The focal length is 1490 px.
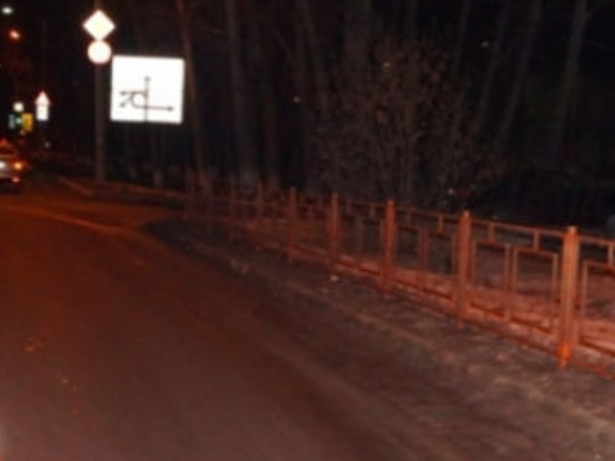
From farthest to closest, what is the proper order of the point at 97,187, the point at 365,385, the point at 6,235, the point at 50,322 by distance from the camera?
the point at 97,187 > the point at 6,235 > the point at 50,322 > the point at 365,385

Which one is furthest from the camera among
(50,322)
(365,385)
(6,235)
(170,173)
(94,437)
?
(170,173)

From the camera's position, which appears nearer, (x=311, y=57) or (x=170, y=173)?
(x=311, y=57)

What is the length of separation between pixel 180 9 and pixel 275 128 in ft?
13.9

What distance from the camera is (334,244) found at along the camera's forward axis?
62.9 feet

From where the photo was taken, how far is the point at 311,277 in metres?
19.4

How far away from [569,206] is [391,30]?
294 inches

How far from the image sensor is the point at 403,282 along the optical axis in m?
16.5

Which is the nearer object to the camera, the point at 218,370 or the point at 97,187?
the point at 218,370

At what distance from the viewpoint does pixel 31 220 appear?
32424 millimetres

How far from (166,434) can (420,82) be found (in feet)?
44.4

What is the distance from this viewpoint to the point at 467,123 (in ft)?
83.6

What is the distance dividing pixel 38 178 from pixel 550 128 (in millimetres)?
28473

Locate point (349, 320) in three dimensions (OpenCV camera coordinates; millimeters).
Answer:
(451, 957, 15836)

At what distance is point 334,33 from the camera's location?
34.3 metres

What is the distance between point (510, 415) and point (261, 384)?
6.84 feet

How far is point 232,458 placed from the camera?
8952 millimetres

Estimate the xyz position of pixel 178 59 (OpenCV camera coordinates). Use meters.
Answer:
(-3.24, -4.31, 37.59)

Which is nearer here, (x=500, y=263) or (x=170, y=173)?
(x=500, y=263)

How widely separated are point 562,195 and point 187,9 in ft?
35.9

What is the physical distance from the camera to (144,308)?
16.4m

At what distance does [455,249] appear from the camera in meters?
14.8

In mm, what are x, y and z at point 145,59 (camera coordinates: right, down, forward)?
(-4050, -4287, 37406)
